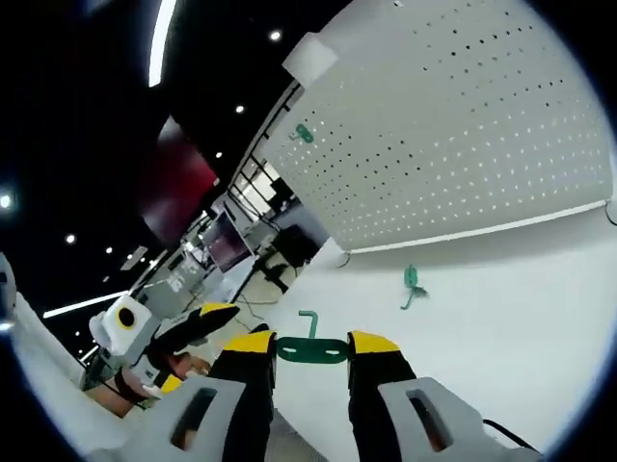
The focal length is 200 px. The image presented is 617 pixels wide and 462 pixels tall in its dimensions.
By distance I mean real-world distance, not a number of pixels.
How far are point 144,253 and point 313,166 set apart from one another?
585.0 centimetres

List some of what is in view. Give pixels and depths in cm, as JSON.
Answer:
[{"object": "plate", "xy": [463, 144], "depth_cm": 20.7}]

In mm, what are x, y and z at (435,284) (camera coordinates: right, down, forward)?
(201, 76, 283)

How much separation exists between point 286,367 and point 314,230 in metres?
2.334

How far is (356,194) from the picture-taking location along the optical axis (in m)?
0.412

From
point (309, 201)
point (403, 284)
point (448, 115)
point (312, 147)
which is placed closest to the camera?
point (448, 115)

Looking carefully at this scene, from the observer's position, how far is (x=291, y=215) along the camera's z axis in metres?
2.701

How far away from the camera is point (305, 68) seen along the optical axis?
2.070m

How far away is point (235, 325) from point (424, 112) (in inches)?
131.79

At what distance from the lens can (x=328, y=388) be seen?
256mm

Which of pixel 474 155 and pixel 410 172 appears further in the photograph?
pixel 410 172

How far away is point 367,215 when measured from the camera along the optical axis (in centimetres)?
43.1

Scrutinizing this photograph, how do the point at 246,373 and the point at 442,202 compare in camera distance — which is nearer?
the point at 246,373

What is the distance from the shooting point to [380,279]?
39.7cm

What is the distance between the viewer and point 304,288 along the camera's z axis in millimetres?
596

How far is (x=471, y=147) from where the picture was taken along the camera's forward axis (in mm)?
200

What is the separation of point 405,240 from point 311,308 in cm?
27.4

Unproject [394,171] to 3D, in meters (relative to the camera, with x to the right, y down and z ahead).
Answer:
(0.142, -0.114, 0.317)
